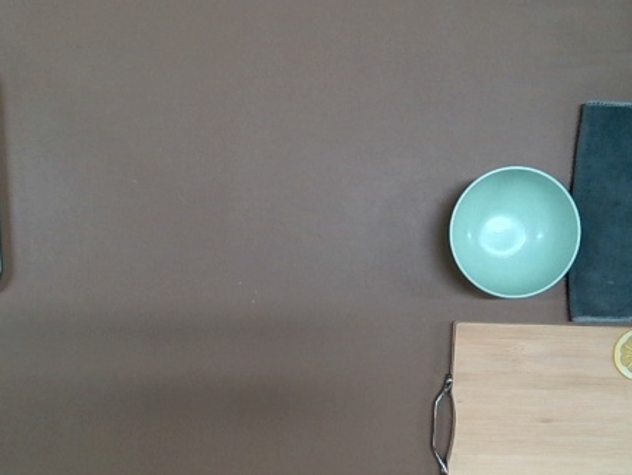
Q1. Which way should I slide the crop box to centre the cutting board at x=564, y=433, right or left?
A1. right

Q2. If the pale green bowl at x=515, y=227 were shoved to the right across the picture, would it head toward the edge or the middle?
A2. the edge

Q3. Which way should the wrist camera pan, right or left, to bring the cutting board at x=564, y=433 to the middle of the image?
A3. right

